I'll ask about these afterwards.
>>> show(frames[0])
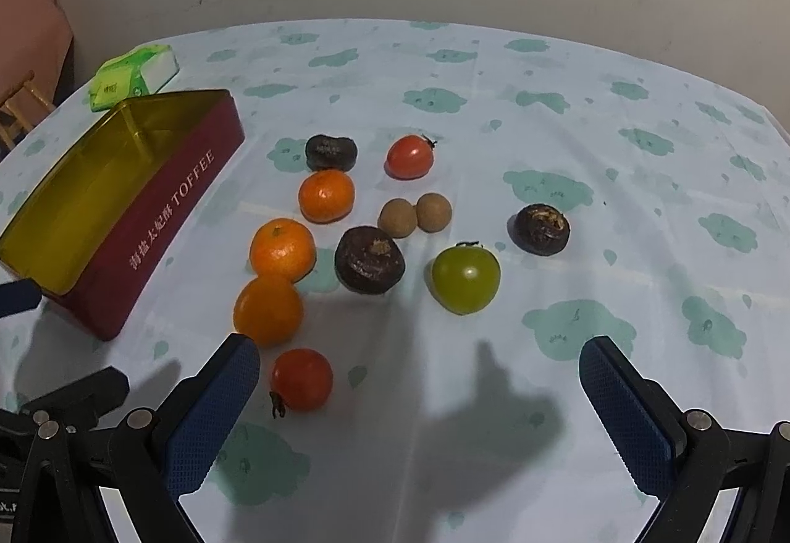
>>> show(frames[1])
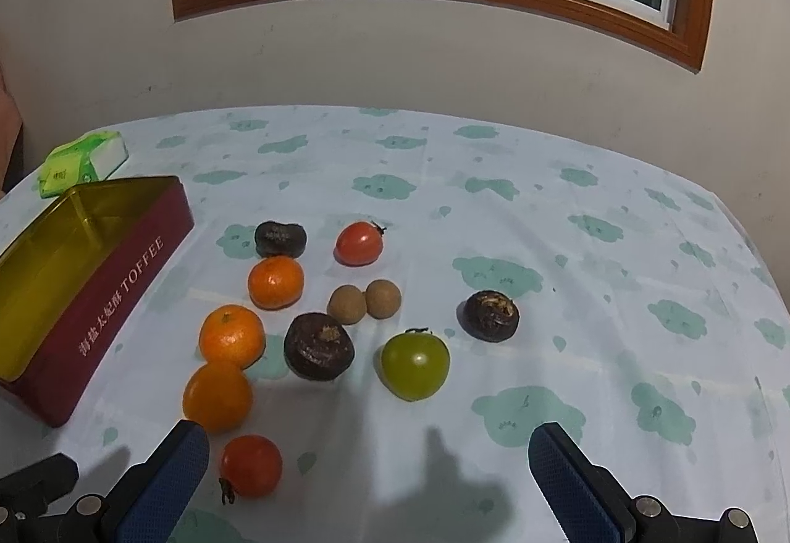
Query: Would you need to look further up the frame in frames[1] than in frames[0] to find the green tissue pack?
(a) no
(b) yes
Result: a
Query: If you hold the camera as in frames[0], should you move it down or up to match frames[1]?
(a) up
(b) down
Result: a
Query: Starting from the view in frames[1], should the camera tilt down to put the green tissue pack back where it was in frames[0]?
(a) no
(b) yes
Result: b
